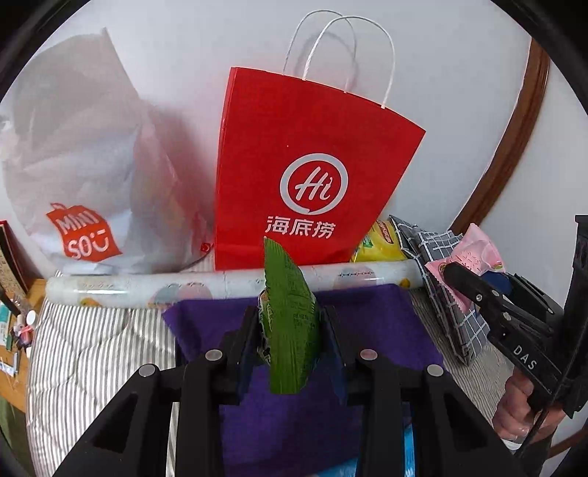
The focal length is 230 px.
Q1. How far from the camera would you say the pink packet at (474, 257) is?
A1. 13.9 cm

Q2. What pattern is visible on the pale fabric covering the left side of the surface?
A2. The pale fabric bears a pattern of thin, dark, wavy lines.

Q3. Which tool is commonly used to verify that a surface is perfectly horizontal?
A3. A spirit level

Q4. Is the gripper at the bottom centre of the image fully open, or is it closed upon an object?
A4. Closed upon an object

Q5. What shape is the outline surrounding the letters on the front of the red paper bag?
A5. A circle

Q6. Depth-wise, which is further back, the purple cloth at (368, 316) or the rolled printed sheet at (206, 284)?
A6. the purple cloth

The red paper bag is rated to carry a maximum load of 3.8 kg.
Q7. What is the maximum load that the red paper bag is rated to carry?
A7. The red paper bag is rated to carry a maximum load of 3.8 kg.

